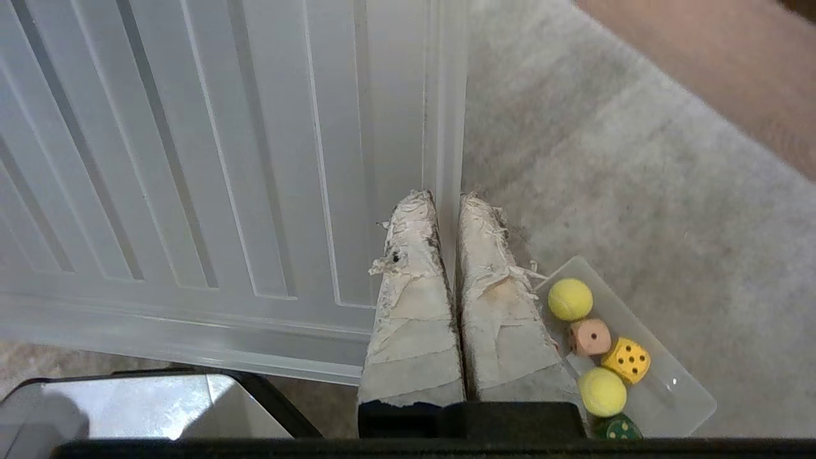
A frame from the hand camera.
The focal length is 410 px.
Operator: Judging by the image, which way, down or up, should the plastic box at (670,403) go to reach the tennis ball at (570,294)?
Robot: up
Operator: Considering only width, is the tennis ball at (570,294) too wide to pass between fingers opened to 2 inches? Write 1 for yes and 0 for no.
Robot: 1
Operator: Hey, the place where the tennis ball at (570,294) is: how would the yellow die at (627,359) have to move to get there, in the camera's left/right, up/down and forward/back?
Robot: 2.8 inches left, 3.5 inches up, 1.1 inches forward
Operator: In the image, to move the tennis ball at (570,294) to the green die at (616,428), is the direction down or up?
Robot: down
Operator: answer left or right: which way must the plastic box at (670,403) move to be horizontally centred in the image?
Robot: left
